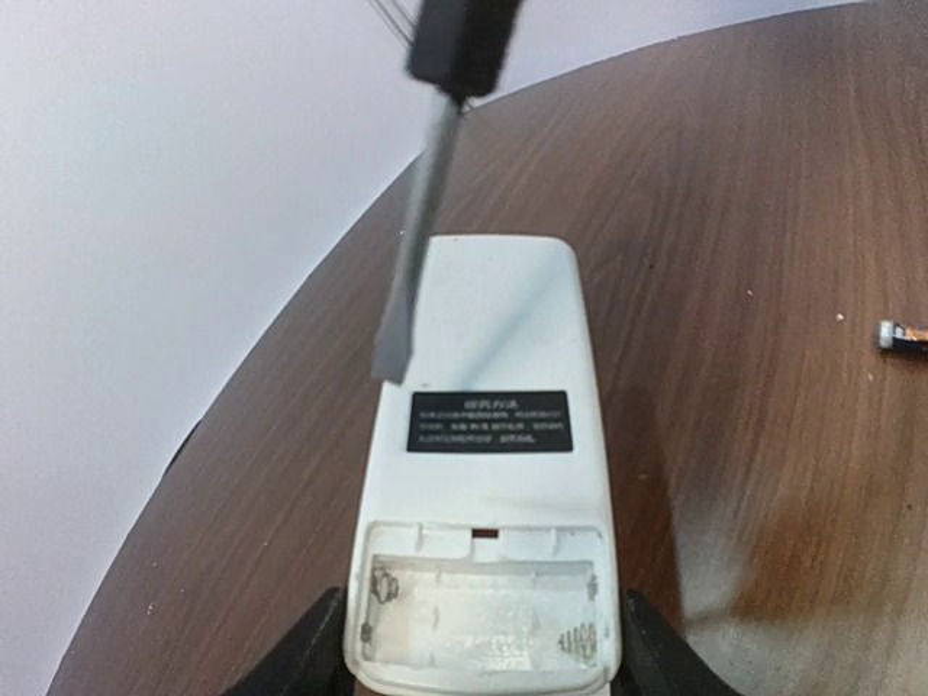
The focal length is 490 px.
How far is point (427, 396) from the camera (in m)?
0.12
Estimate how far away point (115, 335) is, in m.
0.44
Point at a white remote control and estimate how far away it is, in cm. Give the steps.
Pixel: (486, 464)
Endpoints: (367, 465), (606, 465)
Apparent span = 606 - 367 = 239 px
Actual span ≈ 5.3 cm
Distance from the camera = focal length * actual span / apparent span = 490 * 5.3 / 239 = 10.9 cm
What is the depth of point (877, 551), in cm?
9.8
